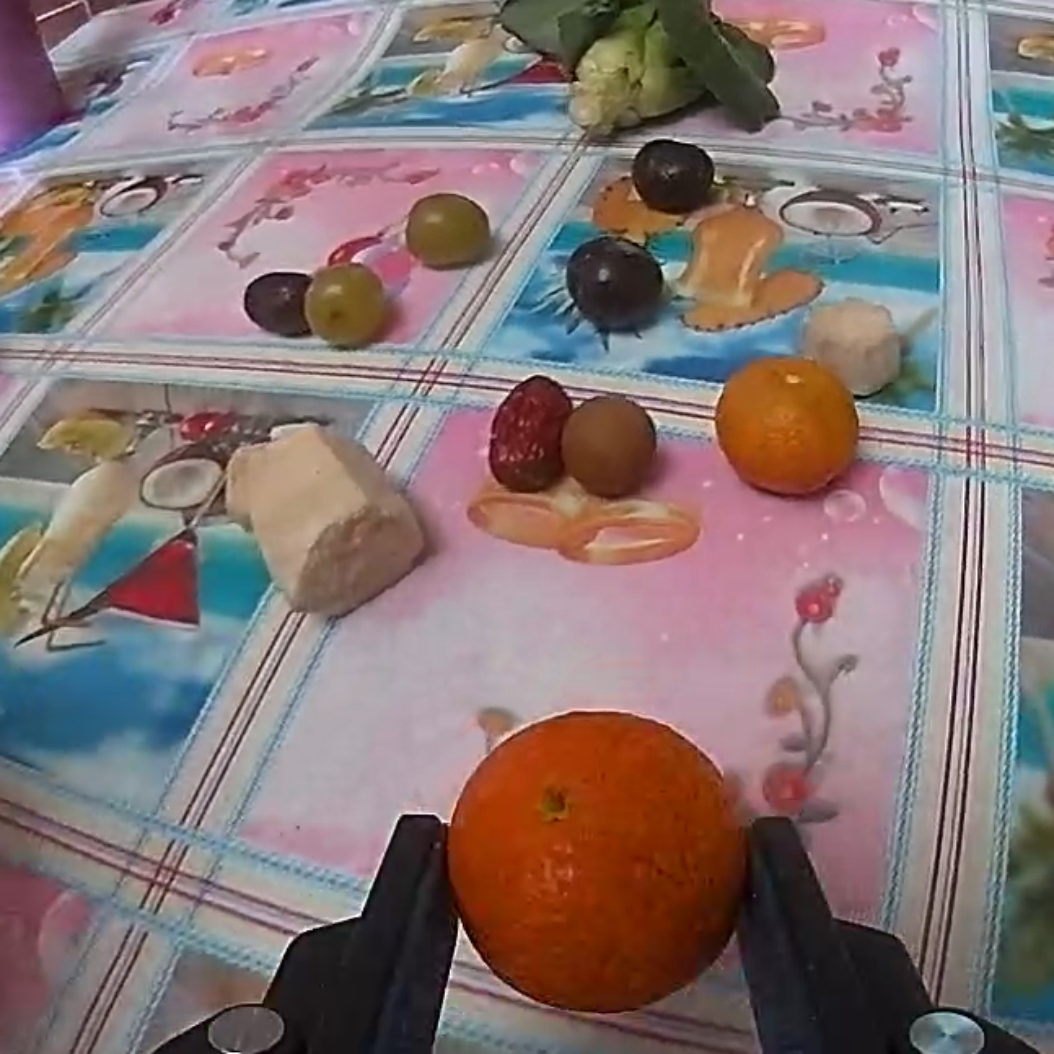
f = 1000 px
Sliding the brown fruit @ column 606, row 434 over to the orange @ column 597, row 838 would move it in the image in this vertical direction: down.
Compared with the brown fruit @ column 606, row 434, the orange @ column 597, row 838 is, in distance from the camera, closer.
